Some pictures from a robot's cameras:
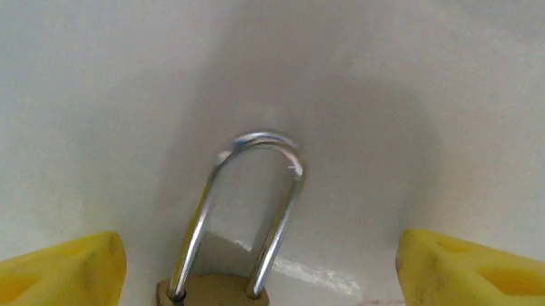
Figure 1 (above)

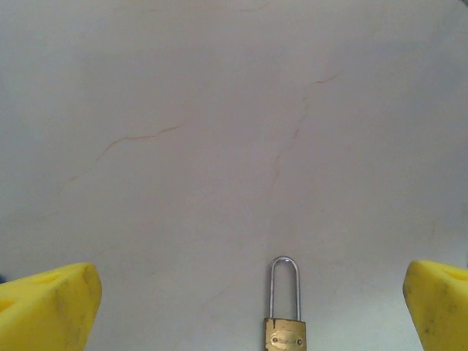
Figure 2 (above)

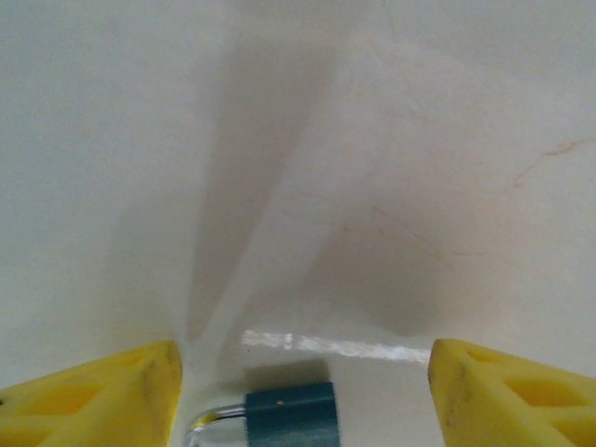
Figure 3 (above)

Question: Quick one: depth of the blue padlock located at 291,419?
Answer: It's 9.3 centimetres away.

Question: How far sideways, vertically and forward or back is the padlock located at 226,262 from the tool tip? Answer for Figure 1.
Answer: To get to the padlock located at 226,262: 0.9 centimetres left, 0.7 centimetres down and 0.2 centimetres forward.

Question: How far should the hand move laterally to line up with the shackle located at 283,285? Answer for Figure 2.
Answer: Estimate: 2.7 centimetres right.

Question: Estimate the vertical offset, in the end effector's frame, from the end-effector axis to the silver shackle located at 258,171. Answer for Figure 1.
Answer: Jog 2.1 centimetres up.

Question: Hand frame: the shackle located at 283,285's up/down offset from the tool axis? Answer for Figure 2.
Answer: 11.7 centimetres down in the wrist view.

